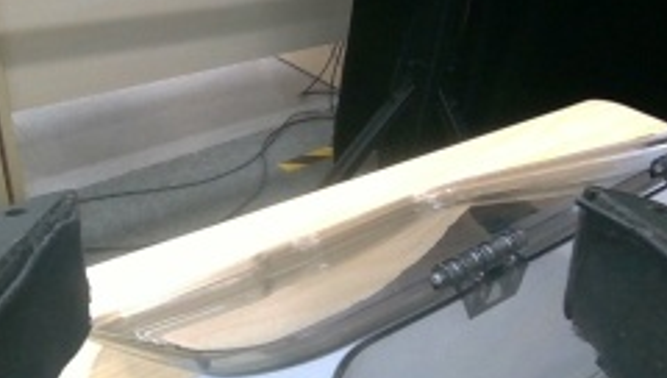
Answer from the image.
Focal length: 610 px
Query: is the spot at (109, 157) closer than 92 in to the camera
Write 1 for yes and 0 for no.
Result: 1
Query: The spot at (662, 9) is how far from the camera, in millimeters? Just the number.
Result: 1223
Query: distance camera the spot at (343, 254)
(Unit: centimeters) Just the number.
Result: 32.7
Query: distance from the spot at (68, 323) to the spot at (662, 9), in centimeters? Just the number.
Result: 136.6
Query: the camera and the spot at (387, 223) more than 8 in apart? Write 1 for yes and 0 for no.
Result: 1
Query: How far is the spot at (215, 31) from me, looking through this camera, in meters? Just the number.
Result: 1.463
